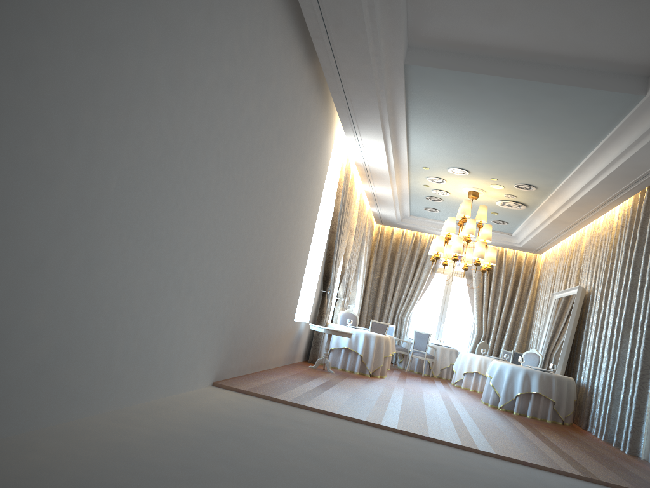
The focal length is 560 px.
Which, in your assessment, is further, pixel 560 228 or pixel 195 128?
pixel 560 228

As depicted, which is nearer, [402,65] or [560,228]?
[402,65]

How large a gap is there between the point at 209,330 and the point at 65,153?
302cm

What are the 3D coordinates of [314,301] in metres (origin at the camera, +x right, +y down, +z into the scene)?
(-0.21, 1.13, 11.10)

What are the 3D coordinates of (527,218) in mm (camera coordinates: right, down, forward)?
(4924, -609, 13666)

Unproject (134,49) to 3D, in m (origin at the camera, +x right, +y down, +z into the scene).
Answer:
(-1.19, -1.22, 3.52)

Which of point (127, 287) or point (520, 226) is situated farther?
point (520, 226)

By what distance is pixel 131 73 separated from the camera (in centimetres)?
354

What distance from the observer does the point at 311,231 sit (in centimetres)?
957

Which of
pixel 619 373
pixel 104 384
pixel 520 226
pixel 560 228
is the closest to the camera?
pixel 104 384

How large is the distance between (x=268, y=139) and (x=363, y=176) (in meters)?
6.00

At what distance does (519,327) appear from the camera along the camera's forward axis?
53.6ft

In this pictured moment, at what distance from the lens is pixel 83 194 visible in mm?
3300

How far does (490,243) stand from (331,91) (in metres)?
10.1

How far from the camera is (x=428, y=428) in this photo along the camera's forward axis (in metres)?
6.26

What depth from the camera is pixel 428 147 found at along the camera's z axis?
10.2m

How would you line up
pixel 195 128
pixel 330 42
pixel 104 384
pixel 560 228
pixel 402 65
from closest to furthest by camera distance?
pixel 104 384, pixel 195 128, pixel 330 42, pixel 402 65, pixel 560 228

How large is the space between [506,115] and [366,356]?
211 inches

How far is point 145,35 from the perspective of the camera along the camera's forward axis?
3608 mm

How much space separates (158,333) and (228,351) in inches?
76.8

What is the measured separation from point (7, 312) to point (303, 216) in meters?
6.13

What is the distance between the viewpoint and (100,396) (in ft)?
12.9

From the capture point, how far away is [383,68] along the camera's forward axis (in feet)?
23.4
